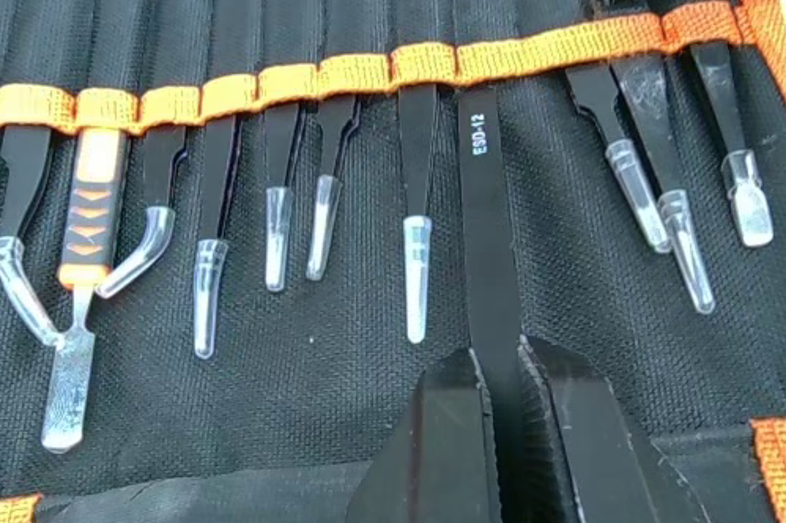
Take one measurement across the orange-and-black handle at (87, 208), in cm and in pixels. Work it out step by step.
True size ≈ 1.1 cm
Opposite edges: (69, 206), (119, 213)
Apparent size = √((119 − 69)² + (213 − 206)²) = 50 px
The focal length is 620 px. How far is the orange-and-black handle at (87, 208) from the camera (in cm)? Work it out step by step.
Distance = focal length × true size ÷ apparent size = 620 × 1.1 ÷ 50 = 13.6 cm
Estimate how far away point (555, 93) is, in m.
0.143
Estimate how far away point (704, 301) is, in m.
0.120
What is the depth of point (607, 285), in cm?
12.2
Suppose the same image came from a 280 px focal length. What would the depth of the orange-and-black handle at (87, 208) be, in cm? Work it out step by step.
Distance = focal length × true size ÷ apparent size = 280 × 1.1 ÷ 50 = 6.2 cm
